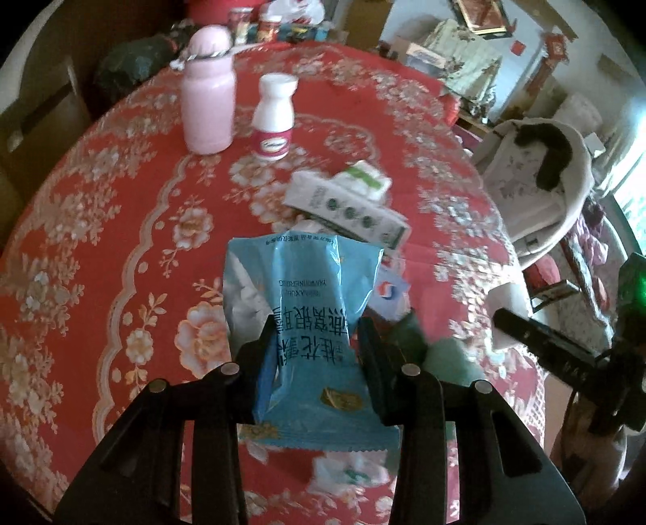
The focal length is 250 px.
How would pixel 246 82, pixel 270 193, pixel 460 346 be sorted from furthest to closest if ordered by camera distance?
pixel 246 82 → pixel 270 193 → pixel 460 346

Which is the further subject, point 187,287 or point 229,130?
point 229,130

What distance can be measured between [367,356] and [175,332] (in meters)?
0.157

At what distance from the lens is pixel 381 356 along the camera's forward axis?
3.34 inches

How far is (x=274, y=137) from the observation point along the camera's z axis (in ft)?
0.857

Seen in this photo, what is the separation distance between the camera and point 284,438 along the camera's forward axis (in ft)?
0.248

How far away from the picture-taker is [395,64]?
55.3cm

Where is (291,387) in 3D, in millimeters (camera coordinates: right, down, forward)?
(-11, 49, 90)

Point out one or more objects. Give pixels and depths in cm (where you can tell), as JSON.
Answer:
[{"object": "pink bottle", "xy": [207, 103], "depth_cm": 21.4}, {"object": "white pill bottle", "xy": [274, 117], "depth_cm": 24.3}, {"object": "blue snack packet", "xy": [300, 298], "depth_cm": 10.7}, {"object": "red floral tablecloth", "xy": [101, 226]}]

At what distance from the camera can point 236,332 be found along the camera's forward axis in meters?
0.119

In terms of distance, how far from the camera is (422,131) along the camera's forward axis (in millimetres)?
464

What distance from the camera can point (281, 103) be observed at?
0.762 feet

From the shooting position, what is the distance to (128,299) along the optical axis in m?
0.172

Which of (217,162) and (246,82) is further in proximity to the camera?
(246,82)

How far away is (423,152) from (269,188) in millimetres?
315

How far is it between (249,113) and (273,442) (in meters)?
0.430

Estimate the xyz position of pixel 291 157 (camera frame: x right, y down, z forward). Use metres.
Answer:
(-0.036, -0.140, 0.305)

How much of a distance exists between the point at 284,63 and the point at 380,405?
2.494 feet
